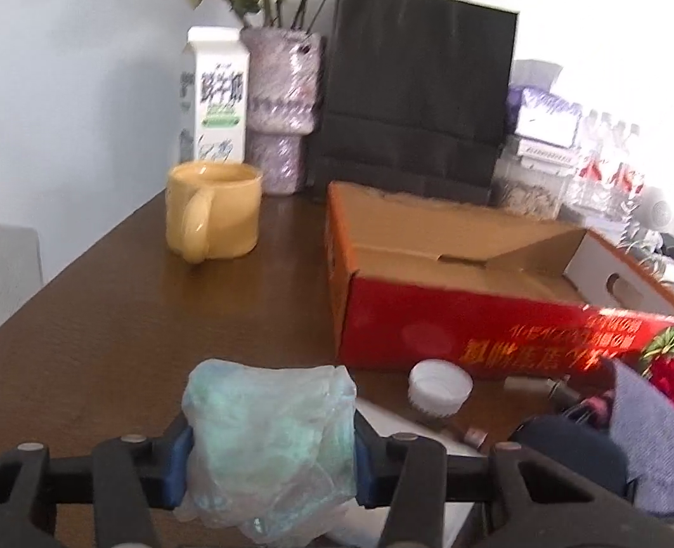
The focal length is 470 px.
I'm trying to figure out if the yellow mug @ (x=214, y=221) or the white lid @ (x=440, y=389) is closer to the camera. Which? The white lid.
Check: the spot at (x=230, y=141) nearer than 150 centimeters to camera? yep
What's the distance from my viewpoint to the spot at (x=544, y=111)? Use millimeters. It's about 588 millimeters away.
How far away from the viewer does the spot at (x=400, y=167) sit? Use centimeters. Somewhere near 65.6 centimeters.
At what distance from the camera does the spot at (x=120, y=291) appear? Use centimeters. The camera is 37.0 centimeters from the spot at (x=120, y=291).
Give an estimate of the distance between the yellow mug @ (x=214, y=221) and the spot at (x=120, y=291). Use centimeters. They're about 11.0 centimeters apart.
